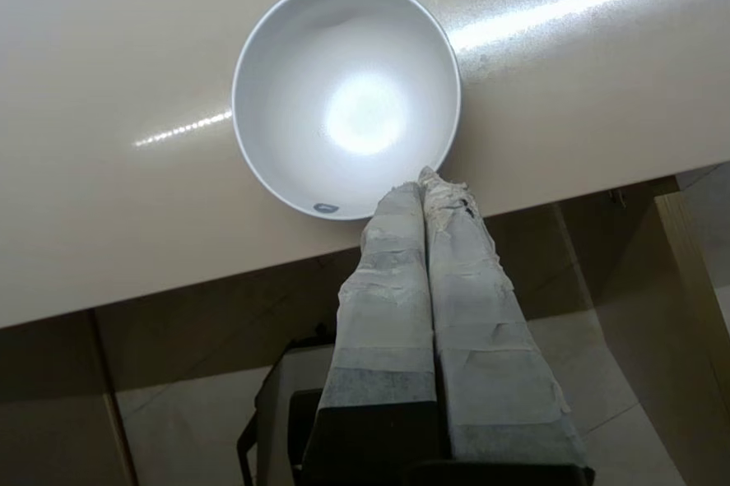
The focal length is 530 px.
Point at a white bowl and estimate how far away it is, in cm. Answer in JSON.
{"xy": [346, 94], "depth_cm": 29.5}
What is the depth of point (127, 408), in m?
1.545
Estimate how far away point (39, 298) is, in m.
0.372
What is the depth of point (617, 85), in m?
0.280
